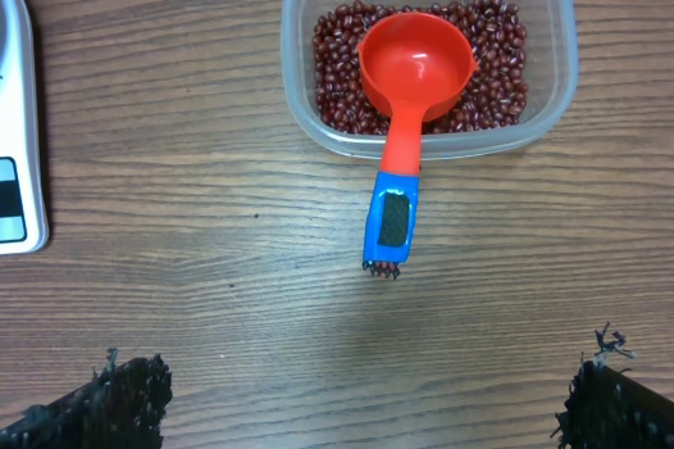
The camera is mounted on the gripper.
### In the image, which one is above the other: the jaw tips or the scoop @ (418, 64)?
The scoop @ (418, 64) appears above the jaw tips in the image.

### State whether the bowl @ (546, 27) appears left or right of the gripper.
Right!

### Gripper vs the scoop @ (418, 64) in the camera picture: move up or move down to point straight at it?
Go up to aim at the scoop @ (418, 64).

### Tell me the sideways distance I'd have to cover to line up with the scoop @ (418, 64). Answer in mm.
27 millimeters to the right, approximately.

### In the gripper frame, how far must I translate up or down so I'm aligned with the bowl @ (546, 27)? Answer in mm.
Looks like 78 millimeters up.

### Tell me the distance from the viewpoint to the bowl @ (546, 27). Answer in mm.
Around 238 millimeters.

